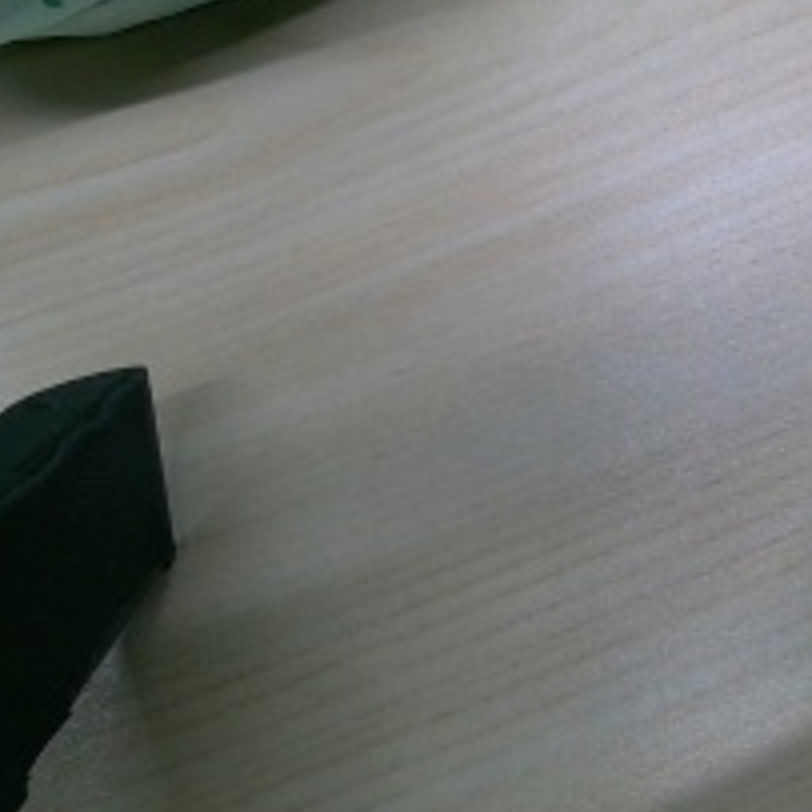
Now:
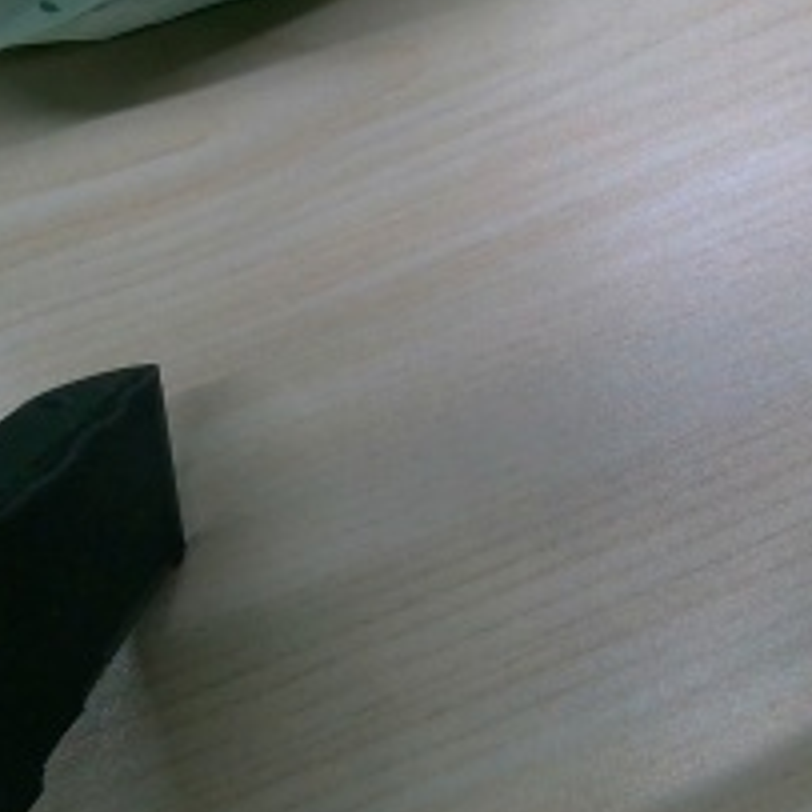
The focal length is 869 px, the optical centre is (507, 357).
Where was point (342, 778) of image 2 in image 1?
[346, 781]
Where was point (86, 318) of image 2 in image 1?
[88, 316]
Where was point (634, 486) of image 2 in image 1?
[640, 487]
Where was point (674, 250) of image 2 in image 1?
[680, 250]
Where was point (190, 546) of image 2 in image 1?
[181, 548]
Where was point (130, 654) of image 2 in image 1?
[121, 657]
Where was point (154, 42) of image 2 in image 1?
[157, 37]
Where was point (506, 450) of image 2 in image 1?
[511, 451]
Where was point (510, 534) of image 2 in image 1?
[515, 535]
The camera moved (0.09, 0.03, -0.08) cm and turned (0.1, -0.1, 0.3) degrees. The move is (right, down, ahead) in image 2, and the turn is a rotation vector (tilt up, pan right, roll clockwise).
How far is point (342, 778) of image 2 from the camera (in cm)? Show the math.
In image 1: (346, 781)
Lens distortion: small
Corrected for the turn = (346, 781) rotated by (-0.1, 0.1, -0.3) degrees = (350, 784)
Disparity in x = 350 - 342 = 8 px, too small to triangulate
Estimated depth ≈ 8.8 cm
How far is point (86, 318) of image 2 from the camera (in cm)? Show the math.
In image 1: (88, 316)
Lens distortion: small
Corrected for the turn = (88, 316) rotated by (-0.1, 0.1, -0.3) degrees = (90, 320)
Disparity in x = 90 - 86 = 4 px, too small to triangulate
Estimated depth ≈ 11.1 cm
